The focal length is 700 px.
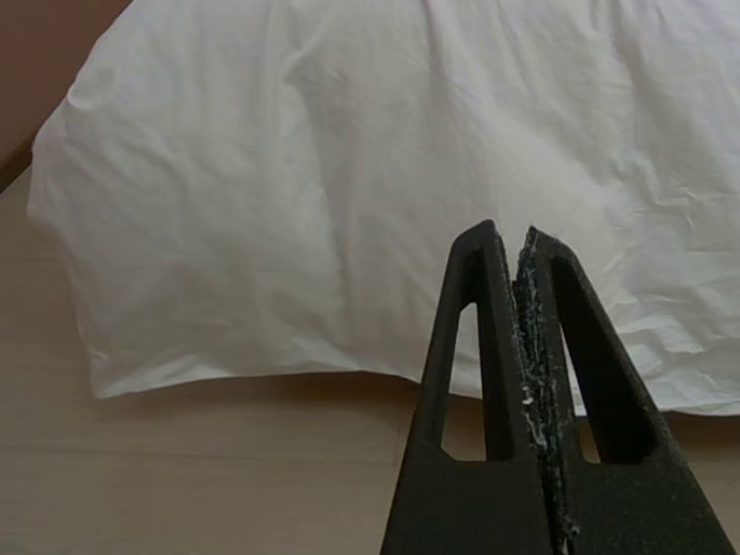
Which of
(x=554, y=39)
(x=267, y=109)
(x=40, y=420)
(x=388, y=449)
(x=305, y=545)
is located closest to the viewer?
(x=554, y=39)

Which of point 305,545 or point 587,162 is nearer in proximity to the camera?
point 587,162

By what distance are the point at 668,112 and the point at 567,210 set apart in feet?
0.39

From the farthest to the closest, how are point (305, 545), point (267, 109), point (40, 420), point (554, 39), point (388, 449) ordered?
point (40, 420), point (388, 449), point (305, 545), point (267, 109), point (554, 39)

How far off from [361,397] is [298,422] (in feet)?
0.29

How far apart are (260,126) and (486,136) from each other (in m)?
0.21

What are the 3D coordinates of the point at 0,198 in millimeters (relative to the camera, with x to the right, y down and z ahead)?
(-698, -152, 1438)

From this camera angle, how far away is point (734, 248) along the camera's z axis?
0.58 metres

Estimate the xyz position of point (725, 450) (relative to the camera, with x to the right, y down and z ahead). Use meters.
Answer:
(0.448, 0.219, 0.826)

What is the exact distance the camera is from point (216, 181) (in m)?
0.69

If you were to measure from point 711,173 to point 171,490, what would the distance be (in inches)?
27.97

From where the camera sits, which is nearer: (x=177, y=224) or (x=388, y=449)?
(x=177, y=224)

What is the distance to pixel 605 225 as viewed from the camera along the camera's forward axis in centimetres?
61.4

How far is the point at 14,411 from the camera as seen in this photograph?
1.02 meters

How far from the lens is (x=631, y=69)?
0.57m

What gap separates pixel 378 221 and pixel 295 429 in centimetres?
37.4

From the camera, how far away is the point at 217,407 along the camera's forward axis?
980mm

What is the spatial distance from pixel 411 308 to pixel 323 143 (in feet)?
0.59

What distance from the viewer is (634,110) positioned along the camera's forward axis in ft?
1.90

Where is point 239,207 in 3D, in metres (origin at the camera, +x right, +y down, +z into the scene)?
(-0.123, -0.067, 0.695)

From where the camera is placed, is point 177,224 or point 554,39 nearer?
point 554,39

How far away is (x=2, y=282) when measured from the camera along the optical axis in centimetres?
124.3

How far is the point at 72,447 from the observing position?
3.140 ft
